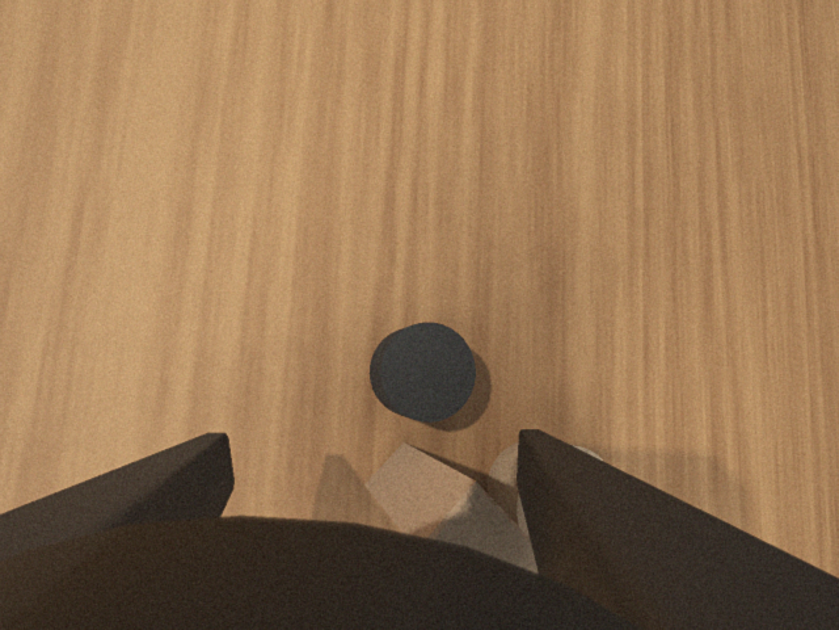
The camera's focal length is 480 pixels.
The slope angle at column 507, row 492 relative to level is 89 deg.
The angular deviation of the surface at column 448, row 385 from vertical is 90 deg.
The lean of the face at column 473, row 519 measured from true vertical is 90 deg.
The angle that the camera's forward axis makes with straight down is 18 deg.
